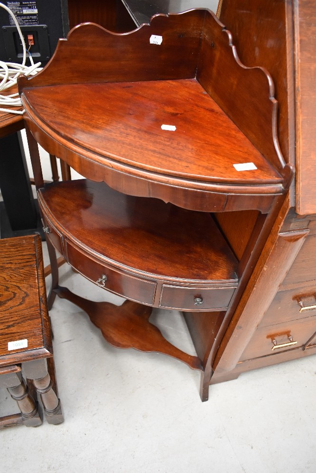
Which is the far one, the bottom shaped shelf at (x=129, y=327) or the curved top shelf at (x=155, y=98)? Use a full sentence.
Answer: In terms of distance to the camera, between the bottom shaped shelf at (x=129, y=327) and the curved top shelf at (x=155, y=98) the larger belongs to the bottom shaped shelf.
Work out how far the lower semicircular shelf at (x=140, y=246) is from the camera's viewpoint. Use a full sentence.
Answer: The image puts the lower semicircular shelf at (x=140, y=246) at a depth of 1.24 m.
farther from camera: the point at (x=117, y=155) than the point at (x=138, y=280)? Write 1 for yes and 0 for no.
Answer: 0
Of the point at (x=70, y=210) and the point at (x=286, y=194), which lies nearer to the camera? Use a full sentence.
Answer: For the point at (x=70, y=210) versus the point at (x=286, y=194), closer to the camera is the point at (x=286, y=194).
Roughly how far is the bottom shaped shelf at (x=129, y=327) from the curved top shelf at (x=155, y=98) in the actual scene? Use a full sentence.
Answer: The curved top shelf at (x=155, y=98) lies at a distance from the bottom shaped shelf at (x=129, y=327) of about 0.75 m.
